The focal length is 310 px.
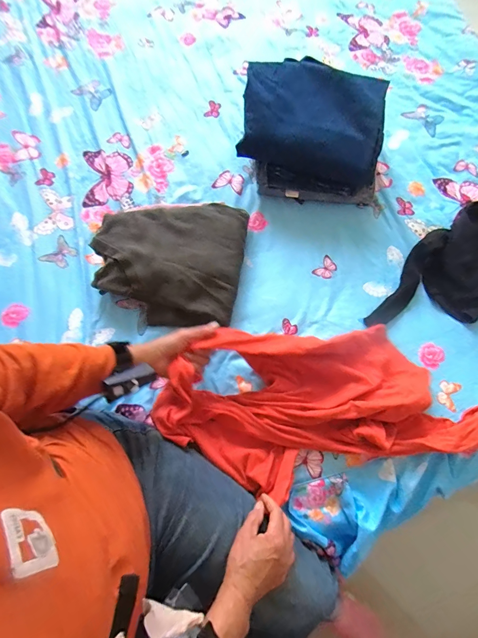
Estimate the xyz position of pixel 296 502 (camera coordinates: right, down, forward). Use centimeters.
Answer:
(9.8, 31.4, 53.7)

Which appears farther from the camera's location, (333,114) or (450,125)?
(450,125)

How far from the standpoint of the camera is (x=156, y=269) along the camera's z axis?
0.599 meters

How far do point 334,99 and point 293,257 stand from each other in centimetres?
33.2

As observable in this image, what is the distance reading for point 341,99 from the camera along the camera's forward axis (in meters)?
0.649

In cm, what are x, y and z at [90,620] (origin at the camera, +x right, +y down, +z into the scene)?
(-8.8, 17.9, 18.6)

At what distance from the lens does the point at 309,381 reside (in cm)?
54.3

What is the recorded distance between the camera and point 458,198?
75.2 cm

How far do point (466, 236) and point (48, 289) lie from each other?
0.889 meters

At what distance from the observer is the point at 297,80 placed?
66.2 cm

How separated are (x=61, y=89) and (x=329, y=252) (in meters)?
0.824

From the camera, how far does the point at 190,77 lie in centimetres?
84.8

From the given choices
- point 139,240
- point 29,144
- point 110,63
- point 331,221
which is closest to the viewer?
point 139,240

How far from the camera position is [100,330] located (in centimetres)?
62.1

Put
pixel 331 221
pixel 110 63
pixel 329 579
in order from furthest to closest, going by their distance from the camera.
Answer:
pixel 110 63
pixel 331 221
pixel 329 579

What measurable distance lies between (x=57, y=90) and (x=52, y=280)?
22.34 inches

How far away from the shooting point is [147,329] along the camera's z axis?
621mm

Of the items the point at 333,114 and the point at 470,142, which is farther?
the point at 470,142

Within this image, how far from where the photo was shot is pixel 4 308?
2.055ft

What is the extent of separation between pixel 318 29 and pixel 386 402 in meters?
1.091

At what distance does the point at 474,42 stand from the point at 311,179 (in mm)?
771

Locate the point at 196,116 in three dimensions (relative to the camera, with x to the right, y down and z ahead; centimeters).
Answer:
(-11.0, -52.3, 81.2)

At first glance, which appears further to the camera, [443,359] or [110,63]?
[110,63]
